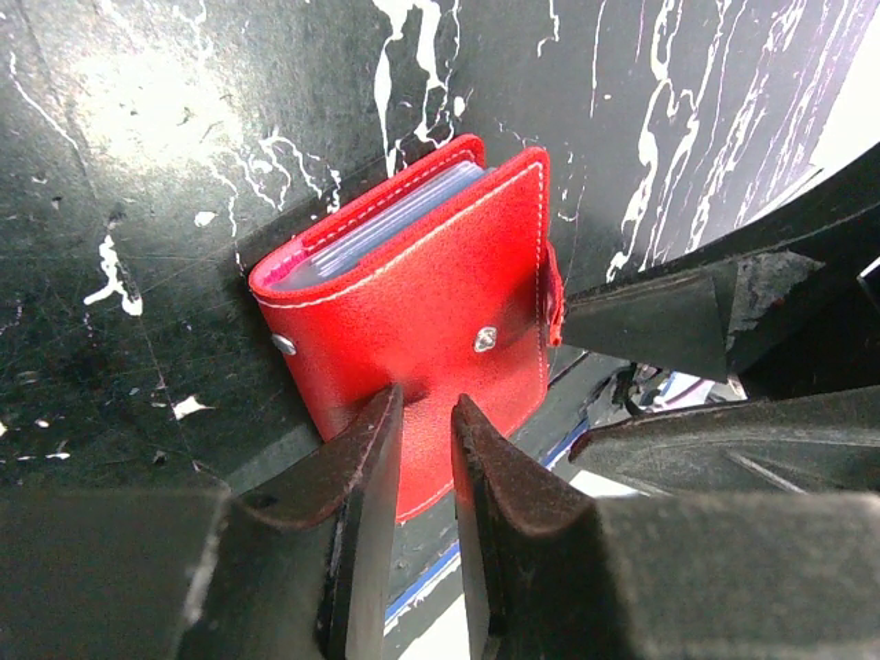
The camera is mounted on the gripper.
- tool tip to the red card holder at (447, 312) (cm): 2.8
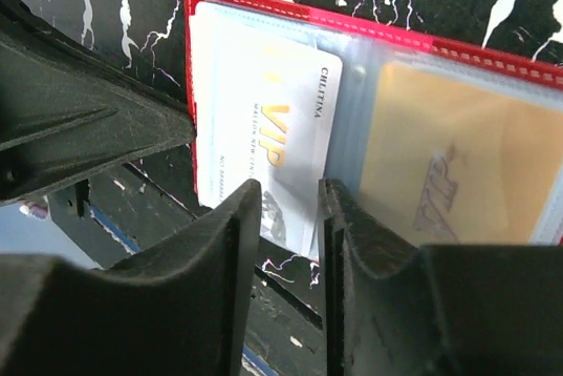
- tool tip to the tan card at (462, 162) (cm): 6.1
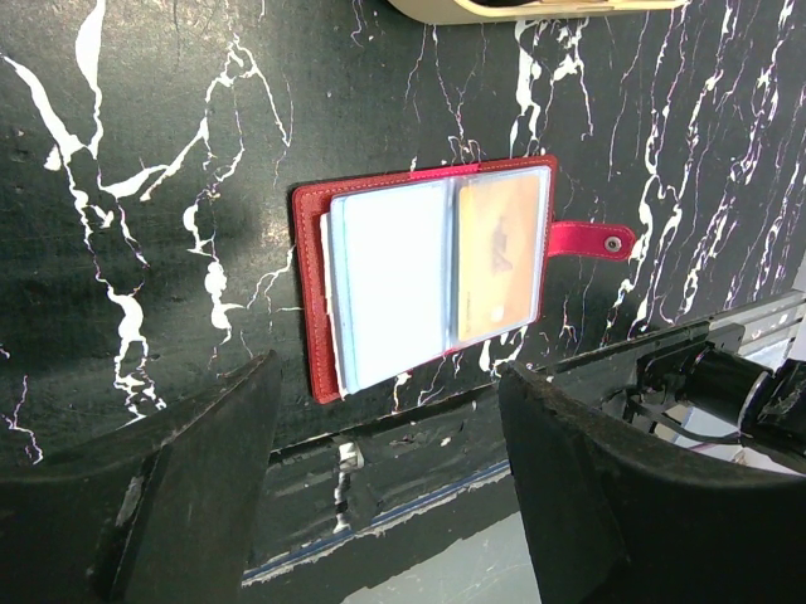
- tool tip to the card holder at (432, 257) (cm): 10.5
